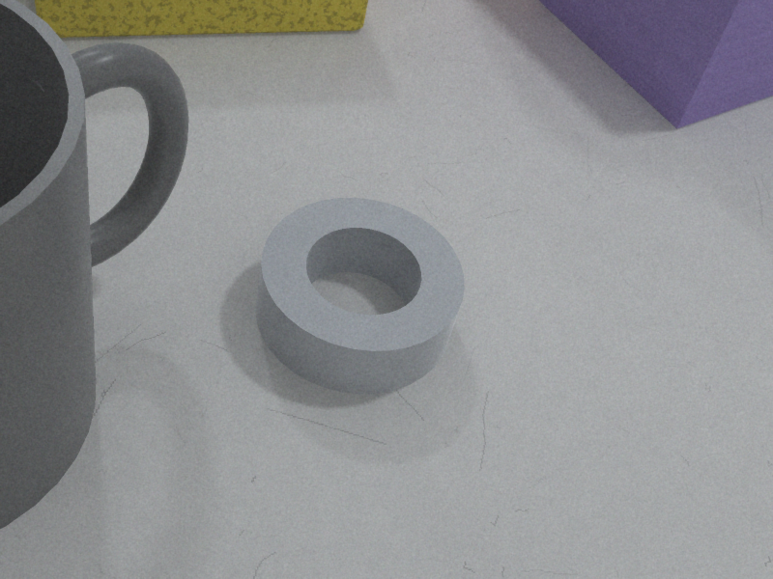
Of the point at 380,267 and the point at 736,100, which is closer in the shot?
the point at 380,267

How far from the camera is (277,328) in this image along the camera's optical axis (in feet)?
0.959

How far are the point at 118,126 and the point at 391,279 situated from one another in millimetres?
103

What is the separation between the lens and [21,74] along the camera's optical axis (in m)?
0.240

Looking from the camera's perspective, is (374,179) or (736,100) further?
(736,100)

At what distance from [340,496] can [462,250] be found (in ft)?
0.319

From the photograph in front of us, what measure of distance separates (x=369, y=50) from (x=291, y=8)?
32 millimetres

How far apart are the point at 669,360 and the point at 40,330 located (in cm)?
18.5

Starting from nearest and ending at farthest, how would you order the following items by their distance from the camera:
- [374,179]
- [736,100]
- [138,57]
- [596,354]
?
[138,57] → [596,354] → [374,179] → [736,100]

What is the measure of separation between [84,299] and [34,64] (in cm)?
5.1

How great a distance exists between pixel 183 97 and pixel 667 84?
0.200 meters

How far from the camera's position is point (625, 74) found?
0.411 metres

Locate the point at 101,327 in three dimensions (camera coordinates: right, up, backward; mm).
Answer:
(-77, -10, -296)

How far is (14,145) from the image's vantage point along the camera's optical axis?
0.258 metres

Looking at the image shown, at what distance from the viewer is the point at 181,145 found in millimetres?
276

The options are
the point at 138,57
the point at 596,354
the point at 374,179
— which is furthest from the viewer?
the point at 374,179

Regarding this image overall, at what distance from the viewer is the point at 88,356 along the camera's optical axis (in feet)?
0.843

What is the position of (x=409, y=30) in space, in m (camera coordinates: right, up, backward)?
(0.008, 0.097, -0.411)

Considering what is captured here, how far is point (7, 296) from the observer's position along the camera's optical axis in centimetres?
20.3

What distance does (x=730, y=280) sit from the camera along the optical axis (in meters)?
0.352

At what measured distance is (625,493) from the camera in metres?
0.290

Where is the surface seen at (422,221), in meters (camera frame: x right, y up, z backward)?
(0.010, 0.020, -0.317)
